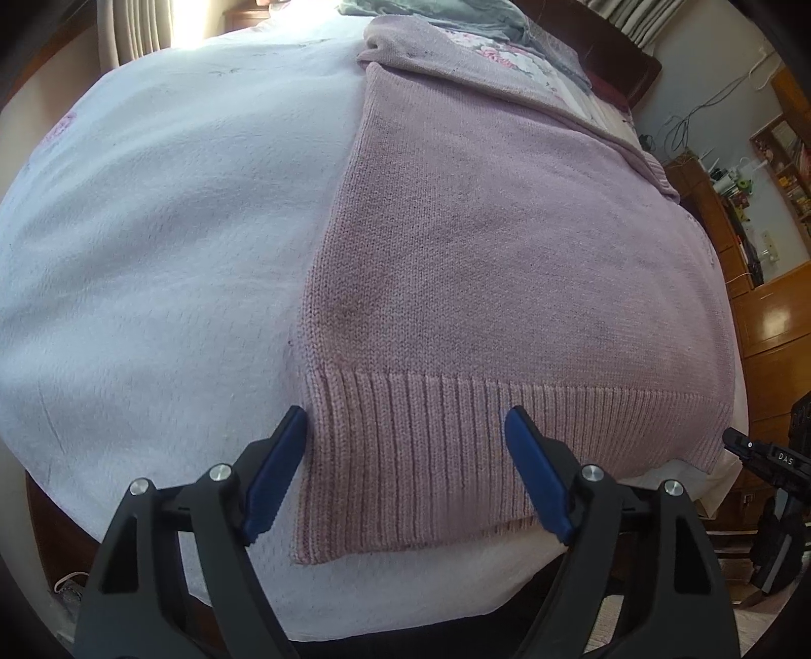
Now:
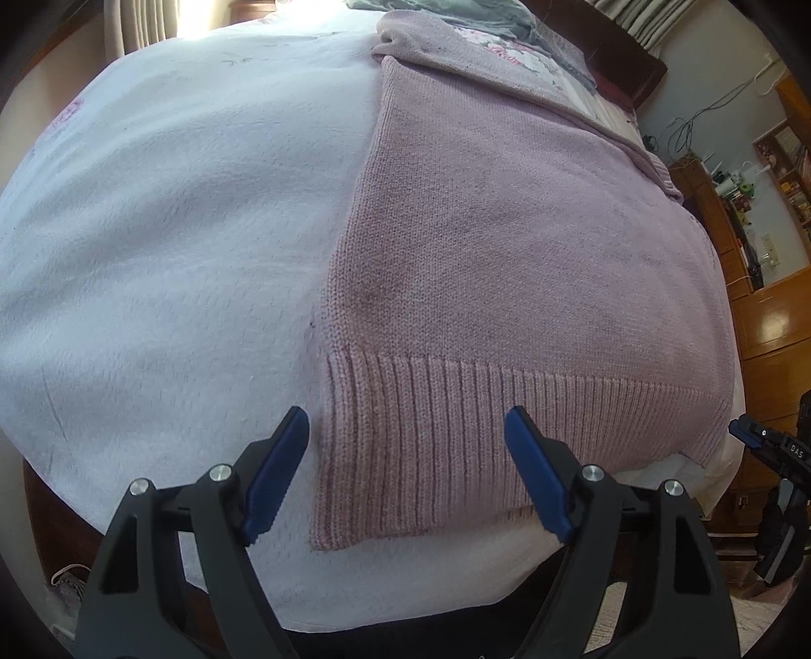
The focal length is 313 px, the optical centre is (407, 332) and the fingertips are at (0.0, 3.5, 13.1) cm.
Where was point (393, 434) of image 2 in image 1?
[371, 452]
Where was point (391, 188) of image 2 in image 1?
[370, 199]
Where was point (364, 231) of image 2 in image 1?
[340, 245]
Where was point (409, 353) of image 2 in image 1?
[387, 369]
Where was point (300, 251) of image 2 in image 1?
[279, 267]
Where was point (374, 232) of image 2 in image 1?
[352, 246]
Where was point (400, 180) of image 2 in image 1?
[380, 190]
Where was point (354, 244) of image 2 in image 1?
[330, 259]
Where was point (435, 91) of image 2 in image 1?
[420, 96]
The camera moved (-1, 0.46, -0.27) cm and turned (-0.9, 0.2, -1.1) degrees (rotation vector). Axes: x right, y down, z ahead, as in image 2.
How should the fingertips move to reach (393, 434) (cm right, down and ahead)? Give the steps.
In image 1: (371, 452)
Lens distortion: small
With the camera's turn undone = (371, 452) rotated by (0.9, -0.2, 1.1) degrees = (368, 446)
Parallax in x = 368 - 393 = -25 px
Pixels from centre = 368 - 407 = -39 px
Depth = (focal length * move right - pixels from centre * move ahead) / parallax = (313 * (-1) - (-39) * (-0.27)) / (-25) = (-313 - 10.53) / (-25) = -323.53 / (-25) = 12.9 cm
Right of the camera: about -0.6 cm
Down from the camera: about 4.4 cm
Offset = (right, down, depth) - fingertips = (-0.6, 4.4, 12.9) - (0.0, 3.5, 13.1) = (-0.6, 0.9, -0.2) cm
Between the fingers? yes
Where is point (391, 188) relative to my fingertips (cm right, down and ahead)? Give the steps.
In image 1: (370, 199)
Lens distortion: small
With the camera's turn undone = (370, 199) rotated by (0.9, -0.2, 1.1) degrees = (371, 192)
Parallax in x = 371 - 391 = -20 px
Pixels from centre = 371 - 407 = -36 px
Depth = (focal length * move right - pixels from centre * move ahead) / parallax = (313 * (-1) - (-36) * (-0.27)) / (-20) = (-313 - 9.72) / (-20) = -322.72 / (-20) = 16.1 cm
Right of the camera: about -0.9 cm
Down from the camera: about -8.0 cm
Offset = (right, down, depth) - fingertips = (-0.9, -8.0, 16.1) - (0.0, 3.5, 13.1) = (-0.9, -11.5, 3.0) cm
Between the fingers? no
